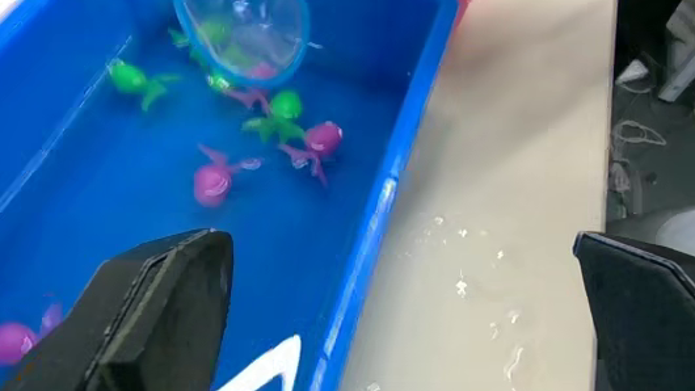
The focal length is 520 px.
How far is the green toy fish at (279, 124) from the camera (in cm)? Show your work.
Real size: about 2.8 cm
Edge pixels: (263, 140), (301, 106)
Size in pixels = sqrt((301 - 263)^2 + (140 - 106)^2) = 51 px
Depth = focal length * real size / size in pixels = 520 * 2.8 / 51 = 28.5 cm
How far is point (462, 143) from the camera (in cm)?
35.5
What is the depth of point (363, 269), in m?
0.207
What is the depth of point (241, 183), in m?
0.277
